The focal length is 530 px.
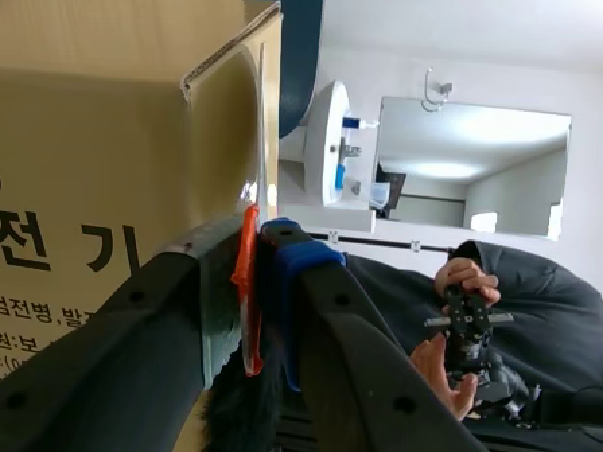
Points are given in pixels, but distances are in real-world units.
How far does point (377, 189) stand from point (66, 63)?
102.85 inches

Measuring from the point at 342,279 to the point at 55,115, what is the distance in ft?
0.270

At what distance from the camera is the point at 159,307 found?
0.253ft

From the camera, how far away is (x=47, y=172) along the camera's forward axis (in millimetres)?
133

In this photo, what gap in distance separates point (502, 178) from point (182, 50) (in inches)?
130.70

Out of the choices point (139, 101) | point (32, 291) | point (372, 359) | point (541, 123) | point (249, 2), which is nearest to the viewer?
point (372, 359)

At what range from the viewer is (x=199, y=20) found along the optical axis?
164mm

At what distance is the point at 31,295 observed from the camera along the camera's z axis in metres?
0.159

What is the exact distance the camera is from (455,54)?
2608 millimetres

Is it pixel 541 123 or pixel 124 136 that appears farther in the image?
pixel 541 123

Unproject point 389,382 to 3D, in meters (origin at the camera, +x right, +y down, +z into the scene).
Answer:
(0.011, 0.020, 0.067)

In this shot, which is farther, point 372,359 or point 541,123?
point 541,123

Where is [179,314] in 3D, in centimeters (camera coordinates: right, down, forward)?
(-1.9, 1.4, 8.4)

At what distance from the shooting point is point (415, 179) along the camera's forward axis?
3388 mm

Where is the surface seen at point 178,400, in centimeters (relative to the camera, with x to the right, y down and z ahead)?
(-2.0, 2.9, 8.7)

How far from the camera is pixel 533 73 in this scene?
2607 millimetres

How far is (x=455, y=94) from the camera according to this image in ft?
8.766

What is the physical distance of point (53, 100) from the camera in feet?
0.399

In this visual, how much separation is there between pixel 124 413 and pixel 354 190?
2624 millimetres

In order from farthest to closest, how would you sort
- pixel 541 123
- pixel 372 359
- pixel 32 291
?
1. pixel 541 123
2. pixel 32 291
3. pixel 372 359

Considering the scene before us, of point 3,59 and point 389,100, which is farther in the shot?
point 389,100

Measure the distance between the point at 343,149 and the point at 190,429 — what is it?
2489 millimetres

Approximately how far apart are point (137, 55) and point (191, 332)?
0.076 meters
